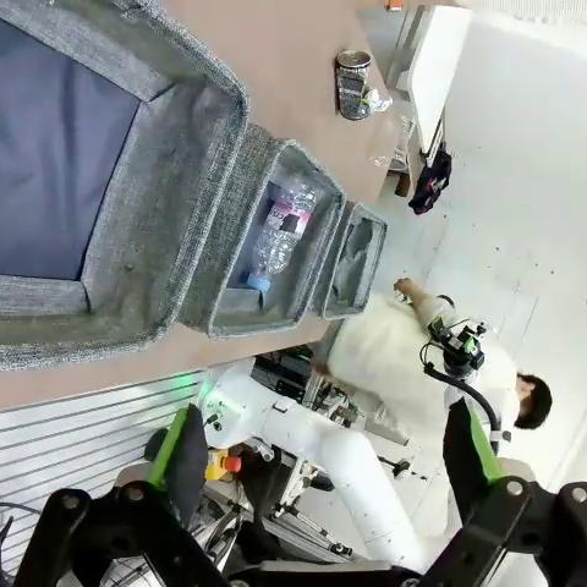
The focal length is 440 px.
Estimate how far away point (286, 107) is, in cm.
54.9
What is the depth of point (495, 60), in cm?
199.6
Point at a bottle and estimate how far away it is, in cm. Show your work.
Pixel: (291, 208)
Endpoints: (262, 228), (298, 240)
Size in pixels = sqrt((298 - 262)**2 + (240 - 228)**2) = 38 px
True size ~ 5.2 cm
Distance from the camera = focal length * true size / size in pixels = 440 * 5.2 / 38 = 60.2 cm
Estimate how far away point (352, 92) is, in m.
0.65
